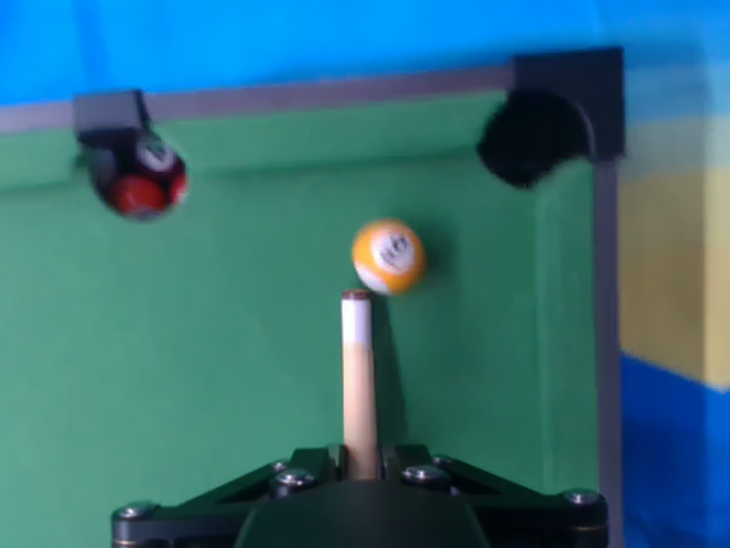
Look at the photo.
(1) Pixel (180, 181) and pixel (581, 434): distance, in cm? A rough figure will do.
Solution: 19 cm
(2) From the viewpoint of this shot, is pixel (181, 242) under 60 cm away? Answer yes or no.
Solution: yes
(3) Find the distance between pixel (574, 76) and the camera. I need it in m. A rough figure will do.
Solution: 0.25 m
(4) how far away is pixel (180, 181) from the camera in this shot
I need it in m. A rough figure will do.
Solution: 0.27 m
